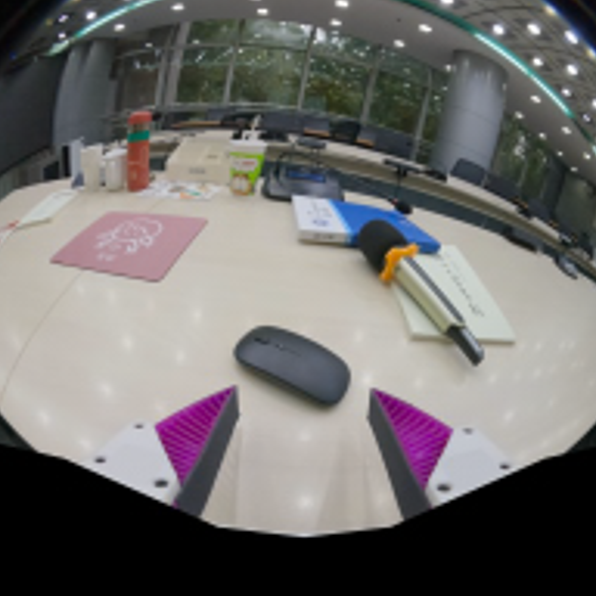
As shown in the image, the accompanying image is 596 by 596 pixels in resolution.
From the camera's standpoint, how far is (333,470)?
181mm

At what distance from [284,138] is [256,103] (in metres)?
3.66

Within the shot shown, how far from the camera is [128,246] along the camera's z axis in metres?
0.38

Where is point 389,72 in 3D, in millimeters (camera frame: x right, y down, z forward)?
(1798, -4477, 3729)

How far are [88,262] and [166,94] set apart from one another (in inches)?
221.12

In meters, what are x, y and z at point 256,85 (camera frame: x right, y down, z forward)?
(-0.817, -3.961, 3.862)

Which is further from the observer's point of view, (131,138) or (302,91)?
(302,91)

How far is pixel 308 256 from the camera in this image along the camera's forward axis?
1.430 ft

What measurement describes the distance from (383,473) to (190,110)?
5767 mm

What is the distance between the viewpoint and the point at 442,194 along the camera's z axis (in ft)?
5.52

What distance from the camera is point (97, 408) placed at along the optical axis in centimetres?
17.6

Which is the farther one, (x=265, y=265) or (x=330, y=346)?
(x=265, y=265)

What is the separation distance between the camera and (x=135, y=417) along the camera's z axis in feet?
0.60

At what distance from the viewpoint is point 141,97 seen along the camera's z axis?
11.374ft

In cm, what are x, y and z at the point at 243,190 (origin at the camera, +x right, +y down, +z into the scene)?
(-12.8, -24.8, 59.0)

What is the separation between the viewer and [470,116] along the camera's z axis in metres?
2.58

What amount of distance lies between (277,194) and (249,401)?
523mm

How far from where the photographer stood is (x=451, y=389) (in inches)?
10.10

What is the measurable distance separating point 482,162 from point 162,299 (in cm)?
430.7

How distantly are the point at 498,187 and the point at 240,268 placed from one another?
14.751ft

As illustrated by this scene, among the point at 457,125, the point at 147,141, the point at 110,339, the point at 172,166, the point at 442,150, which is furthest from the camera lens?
the point at 442,150

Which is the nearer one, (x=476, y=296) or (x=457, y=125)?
(x=476, y=296)

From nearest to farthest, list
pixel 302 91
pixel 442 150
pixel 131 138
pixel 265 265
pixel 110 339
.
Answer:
1. pixel 110 339
2. pixel 265 265
3. pixel 131 138
4. pixel 442 150
5. pixel 302 91
